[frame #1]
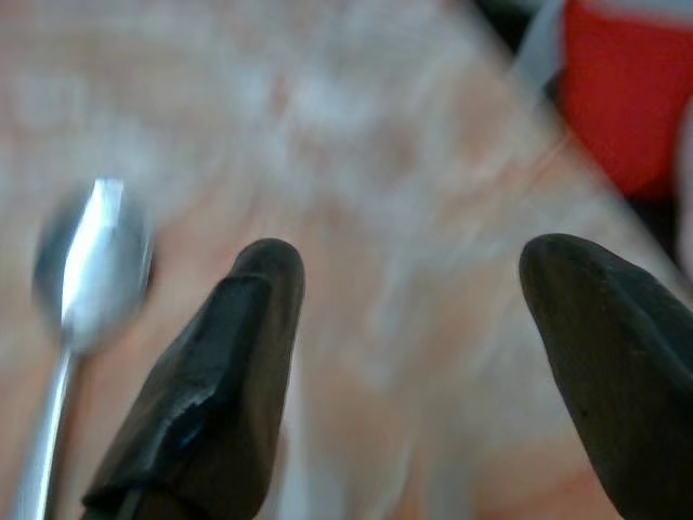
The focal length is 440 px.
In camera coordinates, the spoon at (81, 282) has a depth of 0.15m.
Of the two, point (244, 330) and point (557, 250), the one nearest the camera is point (244, 330).
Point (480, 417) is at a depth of 0.16m.
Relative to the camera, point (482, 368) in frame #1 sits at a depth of 0.17m.
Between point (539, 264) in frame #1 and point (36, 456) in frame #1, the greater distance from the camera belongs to point (36, 456) in frame #1.
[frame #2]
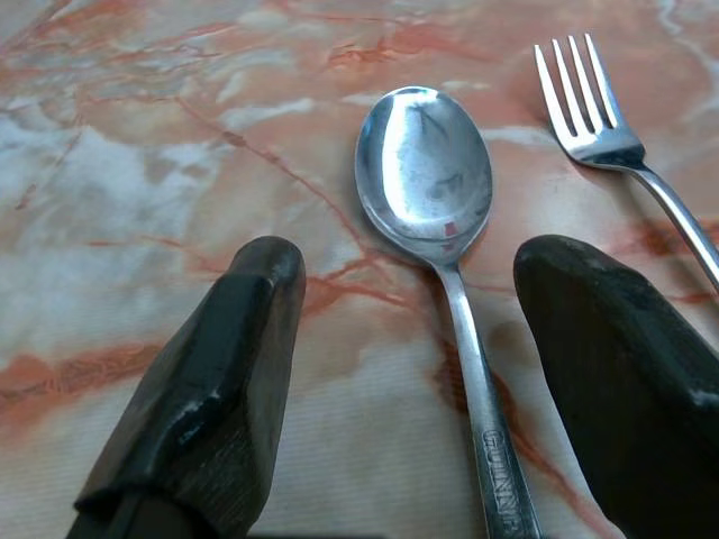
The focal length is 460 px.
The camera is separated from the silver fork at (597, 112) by 0.14m.
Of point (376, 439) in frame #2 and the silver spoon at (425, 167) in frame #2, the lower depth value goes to point (376, 439) in frame #2.
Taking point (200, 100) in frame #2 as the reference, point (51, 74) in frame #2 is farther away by 0.03m.
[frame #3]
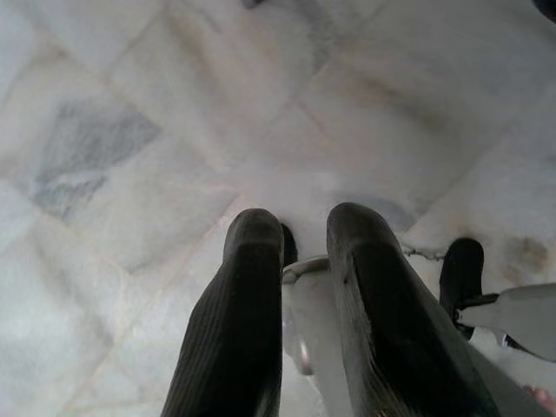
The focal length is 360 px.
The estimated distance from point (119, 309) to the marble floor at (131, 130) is 0.33m.
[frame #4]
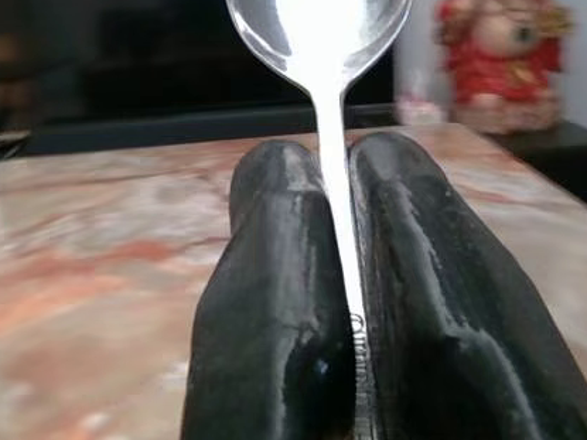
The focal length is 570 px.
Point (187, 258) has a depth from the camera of 0.50m.
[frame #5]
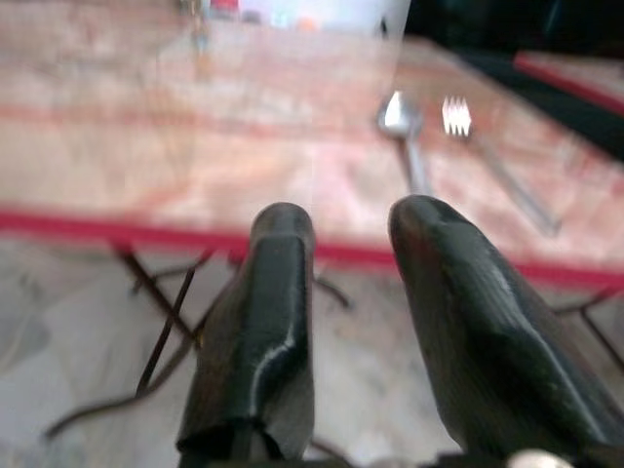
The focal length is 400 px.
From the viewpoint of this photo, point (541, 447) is 0.06m away.
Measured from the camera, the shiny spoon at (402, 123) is 0.33m away.
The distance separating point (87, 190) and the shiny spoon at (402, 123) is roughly 0.24m.
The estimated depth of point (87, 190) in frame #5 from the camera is 0.22m.
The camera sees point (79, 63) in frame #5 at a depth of 0.45m.
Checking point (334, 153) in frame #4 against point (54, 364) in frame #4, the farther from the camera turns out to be point (54, 364) in frame #4.
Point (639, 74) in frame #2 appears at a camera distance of 0.16m.
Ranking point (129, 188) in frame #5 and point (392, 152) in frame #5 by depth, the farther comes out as point (392, 152) in frame #5.
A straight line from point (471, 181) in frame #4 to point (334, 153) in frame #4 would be 0.56m long.
